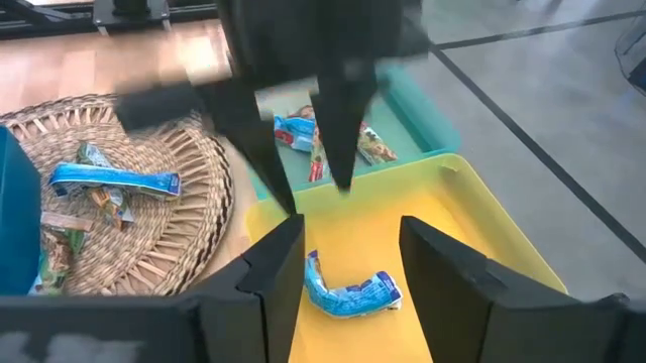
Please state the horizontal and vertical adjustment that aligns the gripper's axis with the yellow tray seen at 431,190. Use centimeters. 12.6 centimeters to the right; 10.0 centimeters down
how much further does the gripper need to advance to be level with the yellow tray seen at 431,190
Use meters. 0.283 meters
